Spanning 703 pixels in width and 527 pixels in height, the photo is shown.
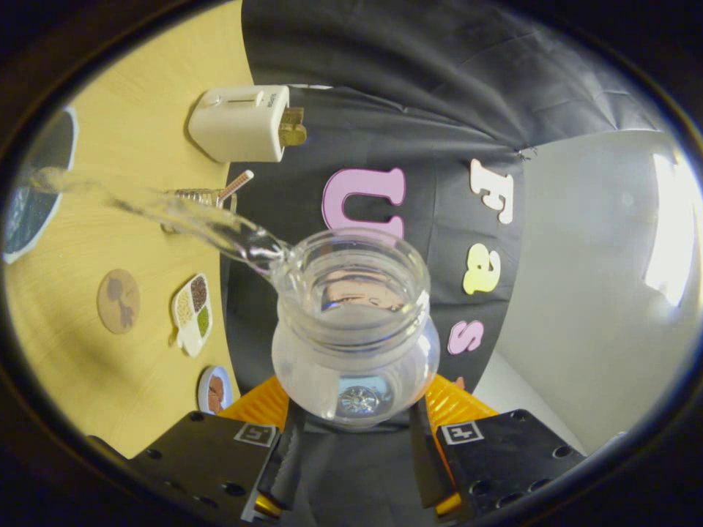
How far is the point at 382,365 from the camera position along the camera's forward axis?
0.279 ft

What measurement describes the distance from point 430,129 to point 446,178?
10.96 inches

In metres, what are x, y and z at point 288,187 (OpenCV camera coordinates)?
(-0.217, -0.297, 0.763)

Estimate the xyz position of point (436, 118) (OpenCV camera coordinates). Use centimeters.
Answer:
(37.6, -77.3, 85.8)

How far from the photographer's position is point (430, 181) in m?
0.895

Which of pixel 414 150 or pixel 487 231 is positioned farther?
pixel 487 231

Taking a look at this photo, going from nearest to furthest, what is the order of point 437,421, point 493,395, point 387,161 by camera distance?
point 437,421 → point 387,161 → point 493,395

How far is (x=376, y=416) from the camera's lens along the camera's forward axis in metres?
0.086

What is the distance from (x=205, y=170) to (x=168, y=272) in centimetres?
24.9

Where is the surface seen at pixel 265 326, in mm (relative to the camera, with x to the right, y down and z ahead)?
(-294, 240, 752)

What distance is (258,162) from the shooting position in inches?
28.54

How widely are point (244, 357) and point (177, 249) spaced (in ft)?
1.870

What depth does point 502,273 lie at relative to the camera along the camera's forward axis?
3.405 feet

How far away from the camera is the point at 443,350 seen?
966mm

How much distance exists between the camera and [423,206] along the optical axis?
35.04 inches

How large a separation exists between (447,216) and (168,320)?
992 mm

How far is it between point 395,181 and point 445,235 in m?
0.319

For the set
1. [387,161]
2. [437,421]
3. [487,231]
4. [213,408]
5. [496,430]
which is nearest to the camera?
[496,430]

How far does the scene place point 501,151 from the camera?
3.232 feet

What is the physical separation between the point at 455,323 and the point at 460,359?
0.813ft

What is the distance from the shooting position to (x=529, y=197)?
47.97 inches

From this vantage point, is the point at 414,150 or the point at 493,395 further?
the point at 493,395

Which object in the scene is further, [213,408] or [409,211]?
[409,211]
